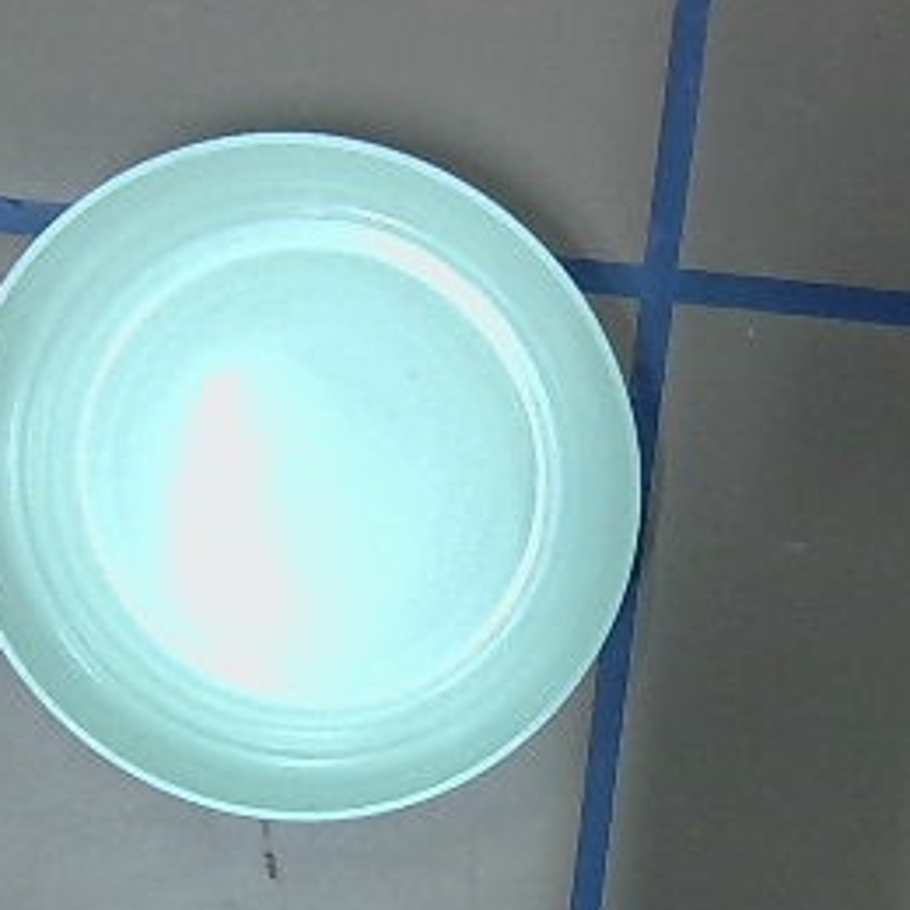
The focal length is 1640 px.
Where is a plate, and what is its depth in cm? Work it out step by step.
Location: (292, 474)
Opposite edges: (295, 134), (295, 820)
Span in pixels = 820 - 134 = 686 px
Actual span ≈ 19.6 cm
Depth = focal length × actual span / span in pixels = 1640 × 19.6 / 686 = 46.9 cm
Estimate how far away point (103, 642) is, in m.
0.485
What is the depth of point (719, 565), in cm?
49.2
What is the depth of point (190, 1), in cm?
45.4
